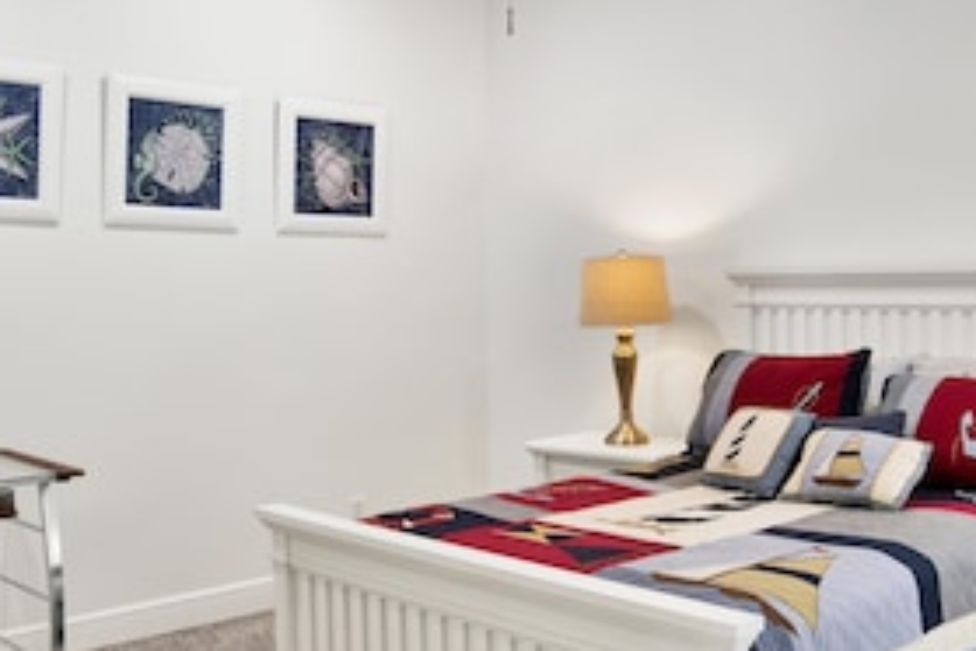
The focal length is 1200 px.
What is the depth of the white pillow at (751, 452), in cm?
359.4
